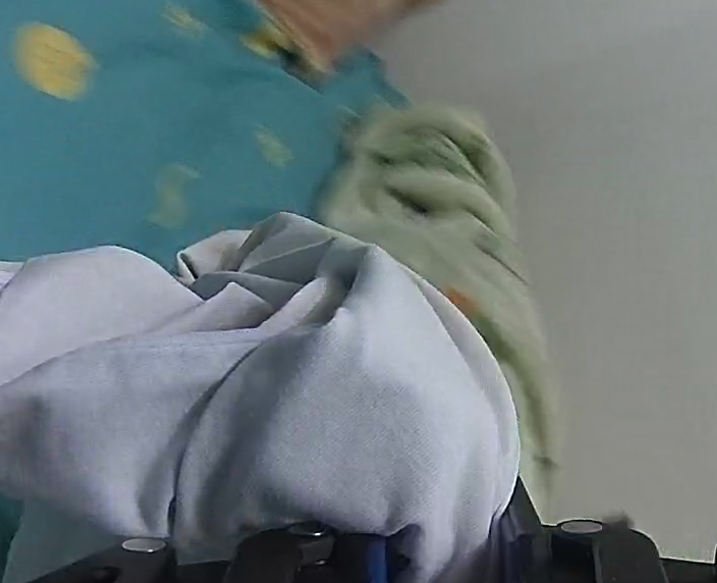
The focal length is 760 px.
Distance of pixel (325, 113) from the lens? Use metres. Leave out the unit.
1.013
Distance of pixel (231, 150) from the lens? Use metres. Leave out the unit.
0.792
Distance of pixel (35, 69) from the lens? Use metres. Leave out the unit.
0.541
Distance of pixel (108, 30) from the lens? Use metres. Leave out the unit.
0.633
